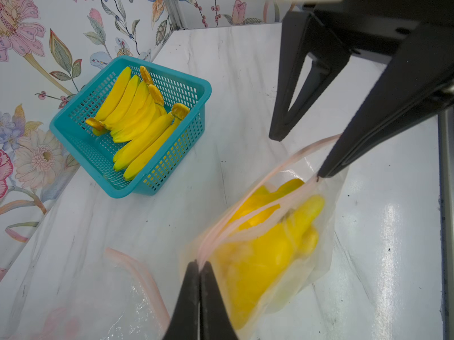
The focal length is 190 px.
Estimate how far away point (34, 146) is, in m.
0.46
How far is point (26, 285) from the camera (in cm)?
39.7
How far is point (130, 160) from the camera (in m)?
0.37
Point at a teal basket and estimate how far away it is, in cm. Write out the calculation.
Position in the image: (207, 87)
Edges: (87, 172), (185, 73)
Size in the image = √((185 - 87)² + (172 - 73)²) = 139 px
True size ≈ 26.2 cm
Depth = focal length × true size / size in the image = 190 × 26.2 / 139 = 35.8 cm
